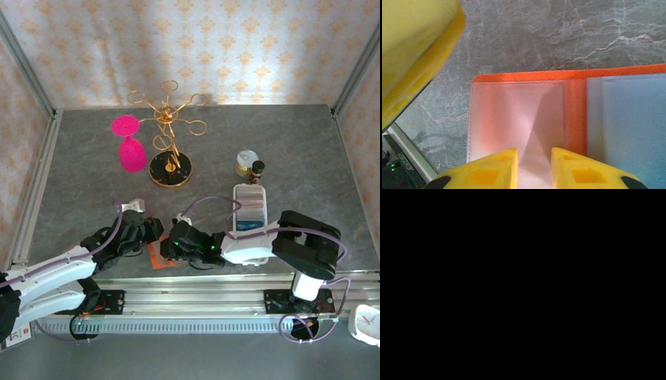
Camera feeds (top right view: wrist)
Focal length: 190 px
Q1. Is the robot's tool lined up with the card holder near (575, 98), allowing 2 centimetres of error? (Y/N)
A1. N

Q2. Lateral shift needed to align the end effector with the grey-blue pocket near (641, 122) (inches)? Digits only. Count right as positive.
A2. 1.6

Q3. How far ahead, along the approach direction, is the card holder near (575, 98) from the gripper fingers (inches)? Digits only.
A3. 0.4

